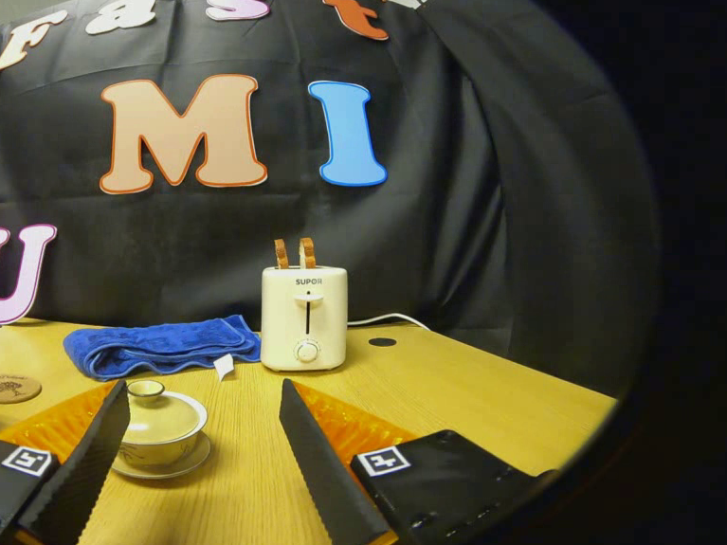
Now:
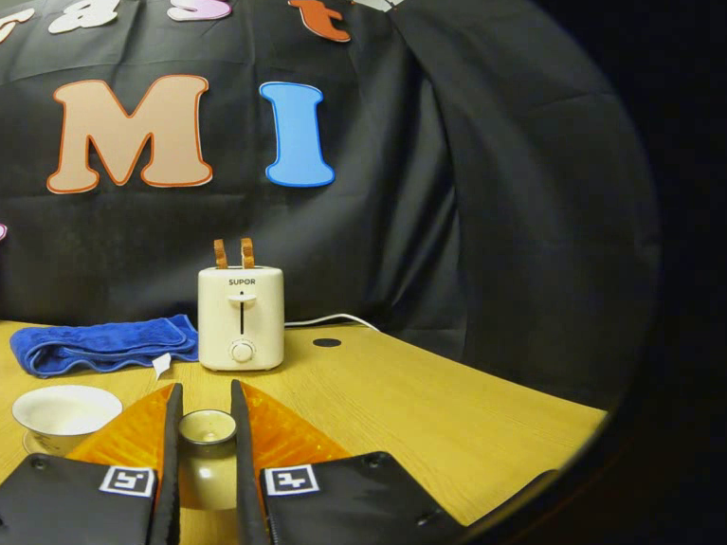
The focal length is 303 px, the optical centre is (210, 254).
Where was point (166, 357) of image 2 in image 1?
[228, 358]
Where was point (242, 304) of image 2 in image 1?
[308, 304]
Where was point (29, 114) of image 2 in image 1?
[76, 115]
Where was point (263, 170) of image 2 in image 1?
[316, 169]
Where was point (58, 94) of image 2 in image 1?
[106, 94]
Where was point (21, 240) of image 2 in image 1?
[72, 241]
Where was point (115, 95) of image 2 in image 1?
[164, 95]
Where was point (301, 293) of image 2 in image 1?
[357, 293]
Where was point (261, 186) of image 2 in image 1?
[315, 185]
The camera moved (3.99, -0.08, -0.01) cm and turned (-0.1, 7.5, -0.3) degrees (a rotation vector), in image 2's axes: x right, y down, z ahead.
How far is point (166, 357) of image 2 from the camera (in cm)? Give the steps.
Match in image 1: (228, 358)
Lens distortion: too large to triangulate
Depth ~ 48.0 cm
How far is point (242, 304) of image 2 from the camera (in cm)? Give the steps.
Match in image 1: (308, 304)
Lens distortion: too large to triangulate
Depth ~ 44.2 cm
